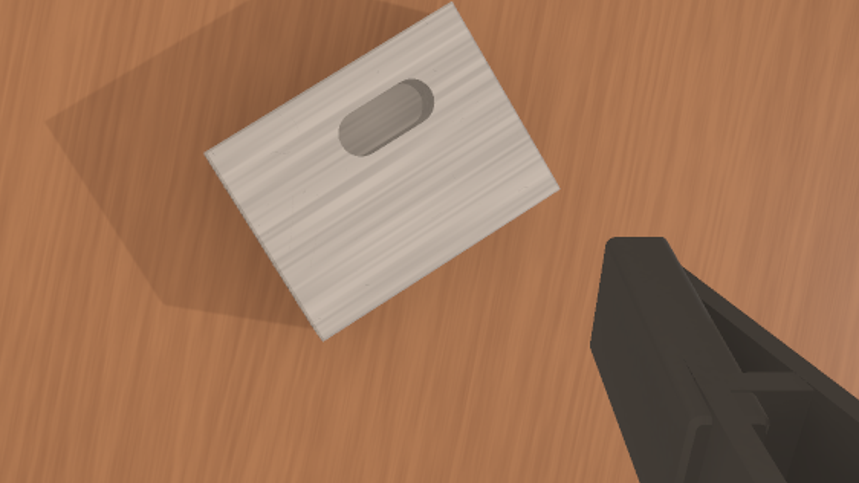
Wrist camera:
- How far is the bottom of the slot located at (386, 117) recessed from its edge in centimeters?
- 1.1 centimetres.
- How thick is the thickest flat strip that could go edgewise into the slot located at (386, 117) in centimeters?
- 1.0 centimetres.
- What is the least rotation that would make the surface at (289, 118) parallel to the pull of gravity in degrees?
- 90 deg.
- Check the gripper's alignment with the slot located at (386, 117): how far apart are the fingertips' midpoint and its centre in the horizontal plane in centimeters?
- 4.2 centimetres.
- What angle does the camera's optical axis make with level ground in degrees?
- 76 deg.
